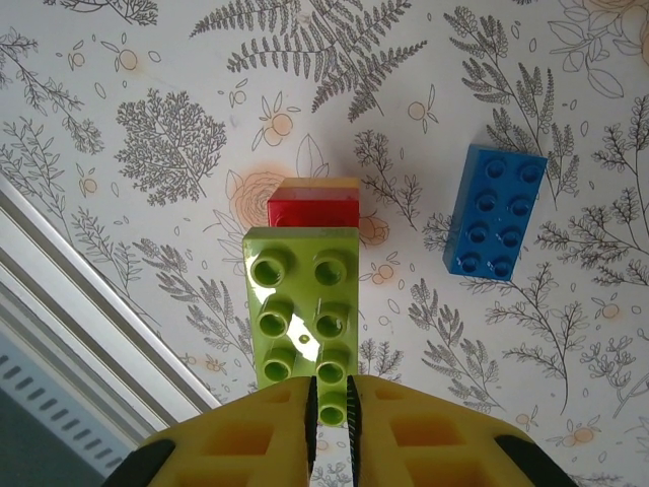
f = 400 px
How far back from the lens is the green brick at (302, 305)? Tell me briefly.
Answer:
Estimated at 109 mm.
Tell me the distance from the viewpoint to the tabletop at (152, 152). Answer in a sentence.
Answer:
The depth is 210 mm.
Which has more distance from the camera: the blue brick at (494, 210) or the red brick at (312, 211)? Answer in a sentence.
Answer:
The blue brick is the more distant one.
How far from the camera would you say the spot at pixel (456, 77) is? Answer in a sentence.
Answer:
It's about 186 mm away.
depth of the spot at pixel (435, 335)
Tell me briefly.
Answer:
About 238 mm from the camera.
